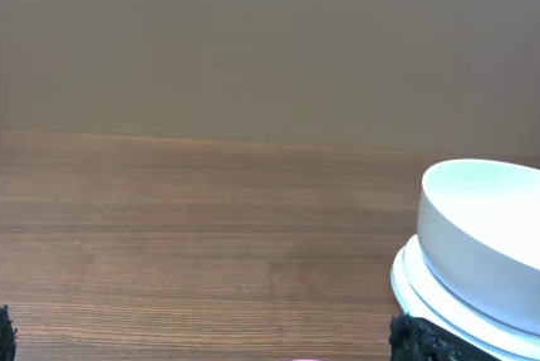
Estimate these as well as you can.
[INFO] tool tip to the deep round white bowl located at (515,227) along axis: 23.4 centimetres.
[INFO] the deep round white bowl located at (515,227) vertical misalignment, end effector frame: Down by 11.3 centimetres.
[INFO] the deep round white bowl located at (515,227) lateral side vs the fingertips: Right.
